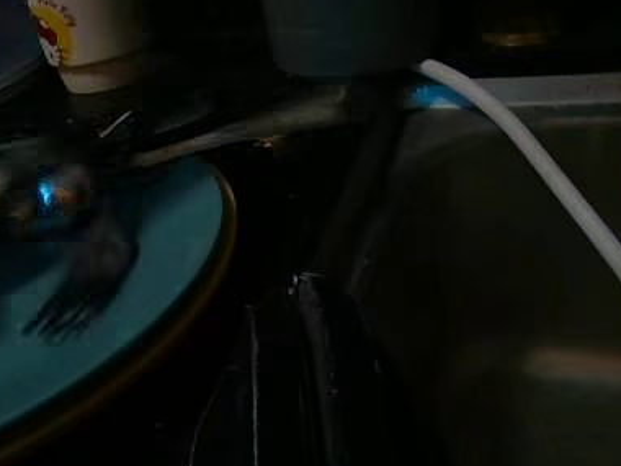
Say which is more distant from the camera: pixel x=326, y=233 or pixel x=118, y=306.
pixel x=326, y=233
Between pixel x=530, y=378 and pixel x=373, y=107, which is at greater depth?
pixel x=530, y=378
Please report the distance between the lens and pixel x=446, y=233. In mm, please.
385
